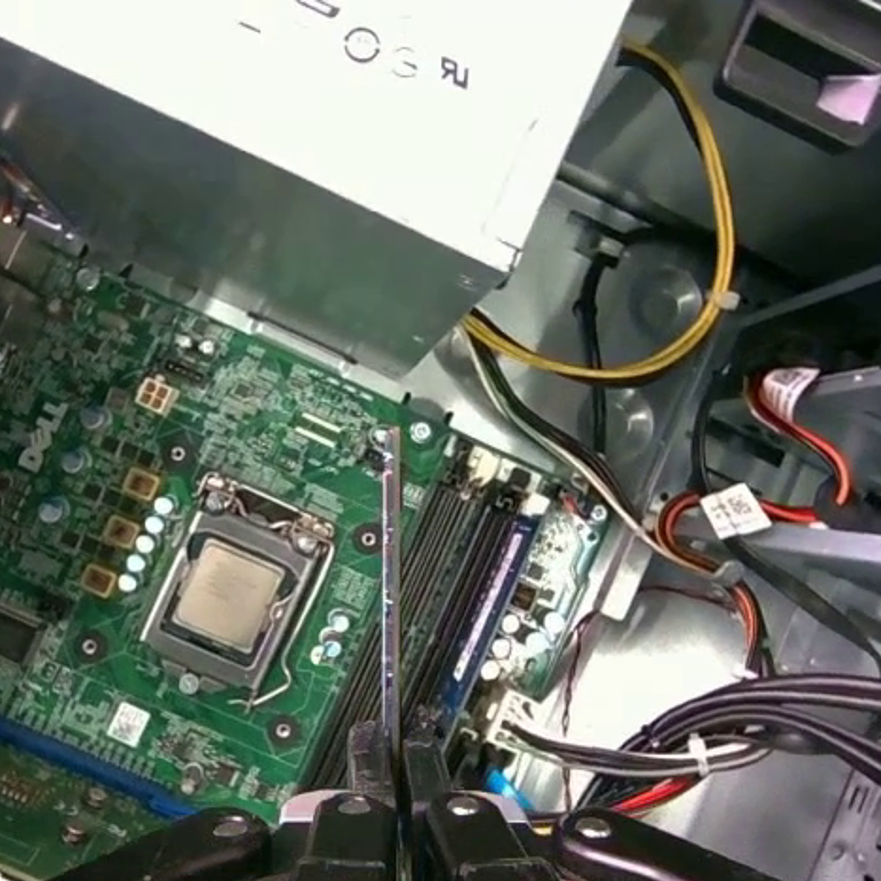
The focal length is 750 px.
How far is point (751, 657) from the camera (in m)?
0.24
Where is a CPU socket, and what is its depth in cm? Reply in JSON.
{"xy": [251, 561], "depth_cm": 26.5}
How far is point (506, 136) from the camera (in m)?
0.13
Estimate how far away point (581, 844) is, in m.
0.10
